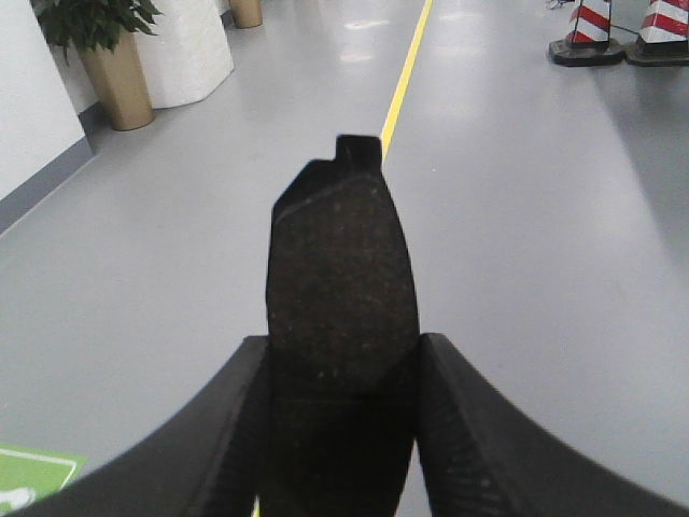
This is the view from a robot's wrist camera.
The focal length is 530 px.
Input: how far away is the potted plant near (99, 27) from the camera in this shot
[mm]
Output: approx. 2583 millimeters
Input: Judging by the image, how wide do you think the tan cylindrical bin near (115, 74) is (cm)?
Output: approx. 26.1 centimeters
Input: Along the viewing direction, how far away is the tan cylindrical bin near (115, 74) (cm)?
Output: approx. 280.1 centimeters
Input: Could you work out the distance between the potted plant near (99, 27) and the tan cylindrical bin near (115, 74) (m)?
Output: approx. 0.271 meters
